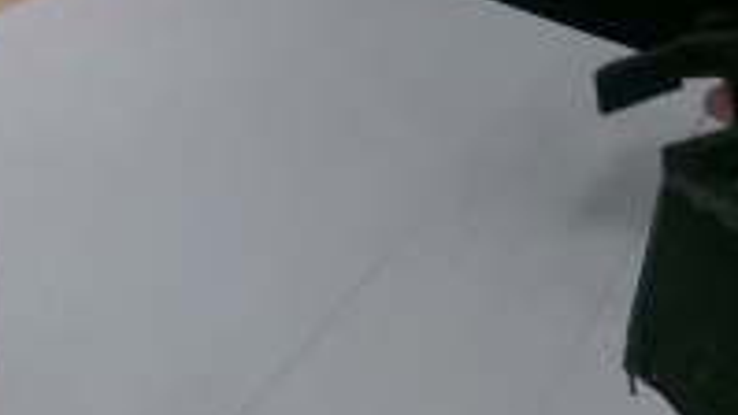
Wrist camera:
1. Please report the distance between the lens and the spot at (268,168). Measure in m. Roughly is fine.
Approx. 0.41 m.
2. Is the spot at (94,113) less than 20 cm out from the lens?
Nope.
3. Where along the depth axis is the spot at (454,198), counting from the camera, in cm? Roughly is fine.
Approx. 42 cm.
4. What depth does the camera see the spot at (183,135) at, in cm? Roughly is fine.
Approx. 42 cm.
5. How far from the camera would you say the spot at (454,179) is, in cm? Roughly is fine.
Approx. 44 cm.
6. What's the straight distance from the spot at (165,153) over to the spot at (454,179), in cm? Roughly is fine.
Approx. 15 cm.
